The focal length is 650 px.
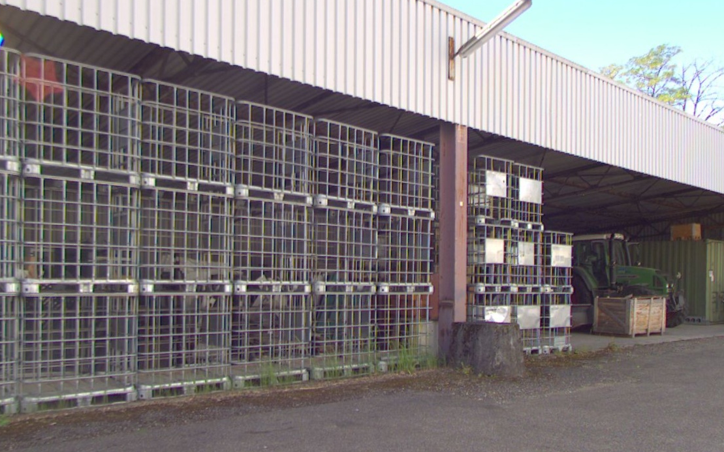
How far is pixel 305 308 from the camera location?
853cm

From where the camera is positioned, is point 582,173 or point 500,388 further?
point 582,173

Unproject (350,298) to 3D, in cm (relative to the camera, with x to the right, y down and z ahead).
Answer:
(-20, 116, 1072)

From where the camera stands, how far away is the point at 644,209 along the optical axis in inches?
1242

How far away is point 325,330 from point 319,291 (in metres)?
0.78

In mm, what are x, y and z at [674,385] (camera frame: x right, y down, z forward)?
(4366, 2162, 9198)

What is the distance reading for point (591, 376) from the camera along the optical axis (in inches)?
387

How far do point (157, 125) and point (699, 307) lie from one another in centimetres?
2142

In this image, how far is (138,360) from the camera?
701cm

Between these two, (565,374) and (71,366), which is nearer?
(71,366)

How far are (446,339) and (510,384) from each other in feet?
6.69

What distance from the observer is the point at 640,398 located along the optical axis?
26.1 feet

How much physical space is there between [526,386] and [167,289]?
4954mm

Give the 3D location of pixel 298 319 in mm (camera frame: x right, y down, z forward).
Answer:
(-883, 1250, 8850)

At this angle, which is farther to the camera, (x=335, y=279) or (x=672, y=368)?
(x=672, y=368)

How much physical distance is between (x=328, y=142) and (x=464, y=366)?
3922 mm

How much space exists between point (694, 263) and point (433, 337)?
16.1 metres

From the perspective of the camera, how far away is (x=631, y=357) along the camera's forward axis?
40.8 ft

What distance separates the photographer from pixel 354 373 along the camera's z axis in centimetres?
897

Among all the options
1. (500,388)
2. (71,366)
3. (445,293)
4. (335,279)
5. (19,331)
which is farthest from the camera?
(445,293)

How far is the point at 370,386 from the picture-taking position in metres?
8.32

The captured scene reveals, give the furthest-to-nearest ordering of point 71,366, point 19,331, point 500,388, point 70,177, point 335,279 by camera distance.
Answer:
point 335,279, point 500,388, point 71,366, point 19,331, point 70,177

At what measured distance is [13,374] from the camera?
7408 mm
